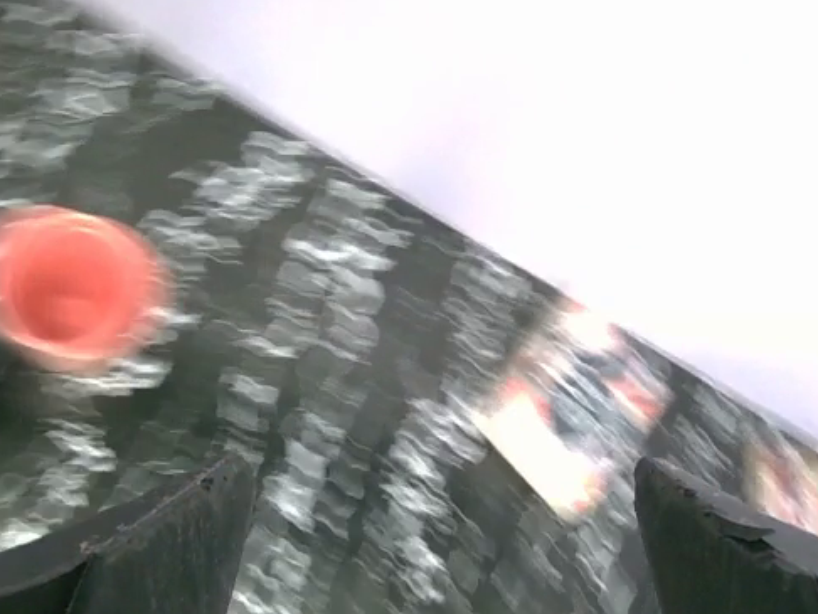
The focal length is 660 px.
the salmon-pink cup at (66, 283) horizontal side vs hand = left
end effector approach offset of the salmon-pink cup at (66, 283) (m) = 0.221
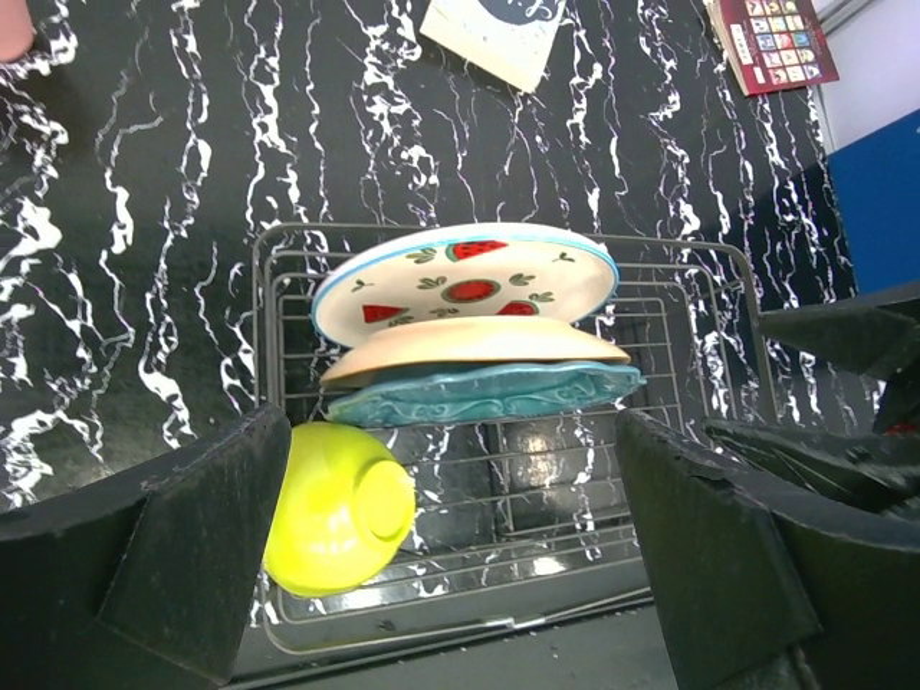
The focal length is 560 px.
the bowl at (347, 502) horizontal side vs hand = left
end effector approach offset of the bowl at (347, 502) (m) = 0.059
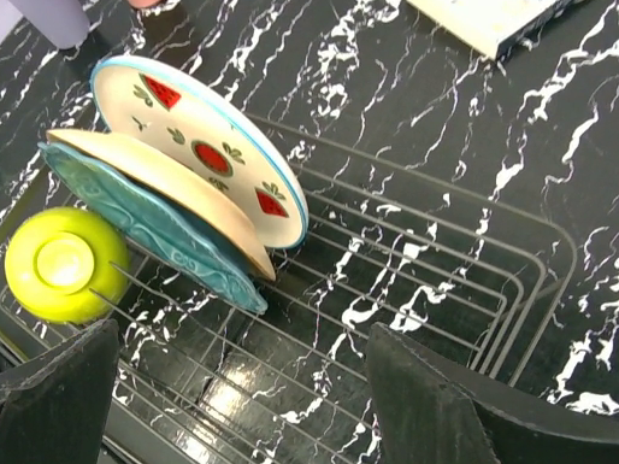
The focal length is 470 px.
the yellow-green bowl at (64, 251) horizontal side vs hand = left
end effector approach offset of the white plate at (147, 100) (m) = 0.252
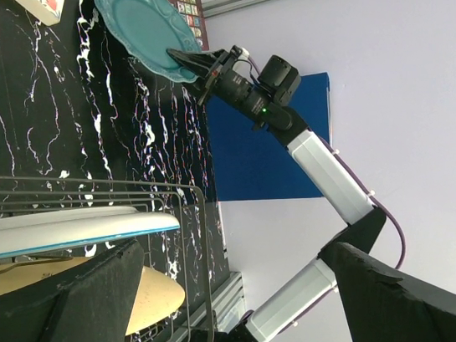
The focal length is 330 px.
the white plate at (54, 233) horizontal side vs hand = left
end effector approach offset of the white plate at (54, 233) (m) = 0.019
